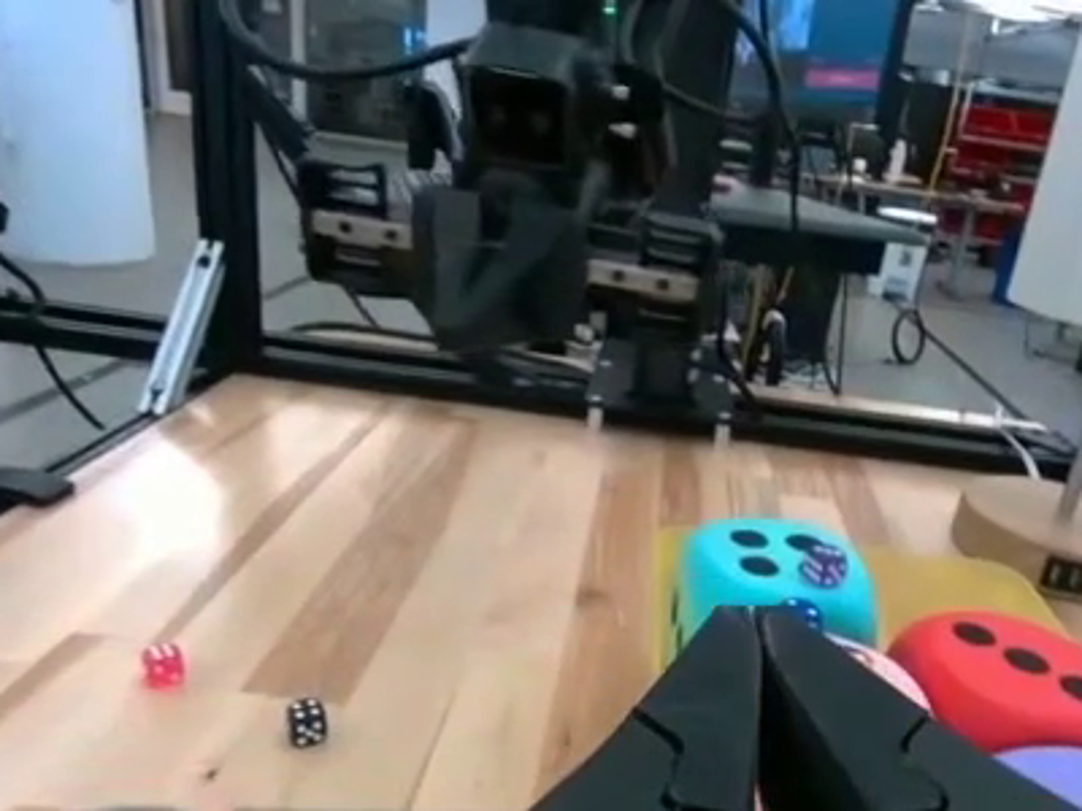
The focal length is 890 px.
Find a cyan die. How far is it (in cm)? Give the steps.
Location: (761, 563)
Opposite edges: (676, 585), (868, 580)
Size in pixels = √((868 − 676)² + (585 − 580)²) = 192 px
Real size ≈ 8.0 cm
Distance = focal length × real size ÷ size in pixels = 890 × 8.0 ÷ 192 = 37.1 cm
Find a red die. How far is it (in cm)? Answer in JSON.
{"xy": [1021, 687], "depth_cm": 31.6}
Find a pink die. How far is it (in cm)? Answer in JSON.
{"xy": [160, 660], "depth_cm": 37.0}
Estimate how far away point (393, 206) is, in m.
0.387
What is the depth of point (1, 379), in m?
2.700
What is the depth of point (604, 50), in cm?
37.4
